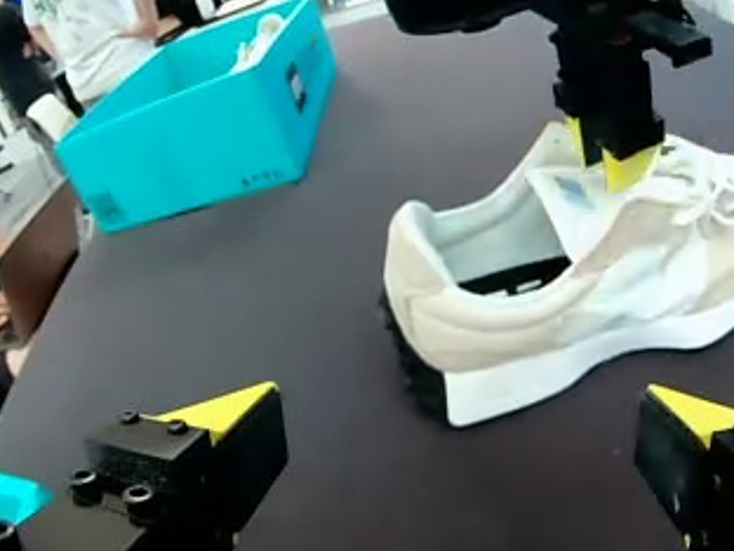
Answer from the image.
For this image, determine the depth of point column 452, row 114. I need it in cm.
About 54.8 cm from the camera.
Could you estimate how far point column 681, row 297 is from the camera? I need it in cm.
22.7 cm.
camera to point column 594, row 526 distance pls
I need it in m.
I'd estimate 0.208 m.
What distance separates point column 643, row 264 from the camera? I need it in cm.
The camera is 21.5 cm from point column 643, row 264.
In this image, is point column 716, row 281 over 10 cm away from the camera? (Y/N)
Y
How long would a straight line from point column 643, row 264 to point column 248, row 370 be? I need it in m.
It comes to 0.277 m.
